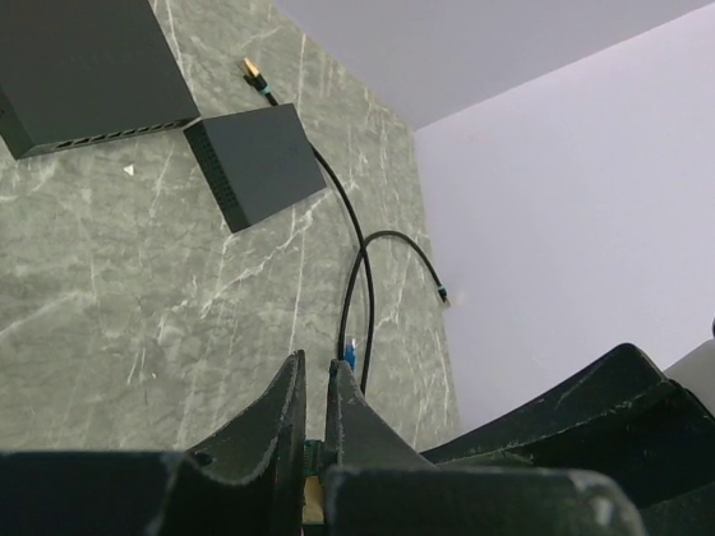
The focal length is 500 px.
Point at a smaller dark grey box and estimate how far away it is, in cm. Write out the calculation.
Location: (255, 153)
Edges: (237, 114), (280, 210)
Apparent span = sqrt((280 - 237)^2 + (210 - 114)^2) = 105 px
True span: about 9.6 cm
Depth = focal length * true span / apparent span = 500 * 9.6 / 105 = 45.7 cm
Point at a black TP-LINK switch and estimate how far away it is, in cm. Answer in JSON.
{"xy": [65, 73], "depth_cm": 32.5}
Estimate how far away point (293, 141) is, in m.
0.537
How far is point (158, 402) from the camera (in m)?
0.362
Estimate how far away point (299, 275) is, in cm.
53.9
